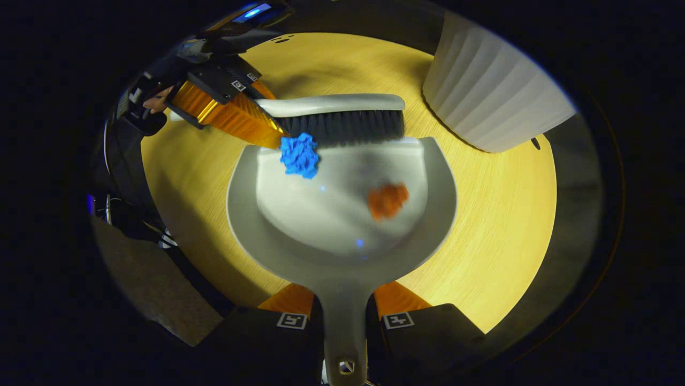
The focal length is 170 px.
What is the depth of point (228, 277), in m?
0.166
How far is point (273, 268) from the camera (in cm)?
11.5
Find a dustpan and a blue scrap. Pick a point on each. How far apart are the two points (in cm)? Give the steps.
Dustpan: pixel (299, 225), depth ≈ 16.0 cm
Blue scrap: pixel (299, 155), depth ≈ 16.0 cm
Difference in the image plane ≈ 7.7 cm
Depth difference = 16.0 − 16.0 = 0.0 cm
Total distance = √(difference in the image plane² + depth difference²) = √(7.7² + 0.0²) = 7.7 cm
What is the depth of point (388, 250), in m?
0.149
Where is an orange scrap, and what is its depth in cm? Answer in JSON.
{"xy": [387, 200], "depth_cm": 16.5}
